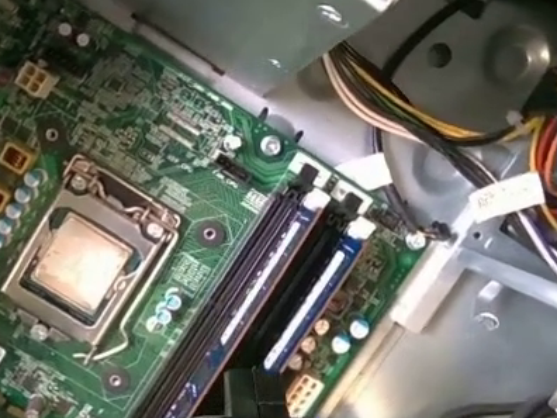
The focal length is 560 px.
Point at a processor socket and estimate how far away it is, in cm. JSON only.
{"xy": [99, 248], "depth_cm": 22.4}
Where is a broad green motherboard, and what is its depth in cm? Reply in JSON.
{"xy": [2, 292], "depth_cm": 23.0}
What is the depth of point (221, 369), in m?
0.210
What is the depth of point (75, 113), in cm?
22.1
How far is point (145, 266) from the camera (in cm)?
22.6
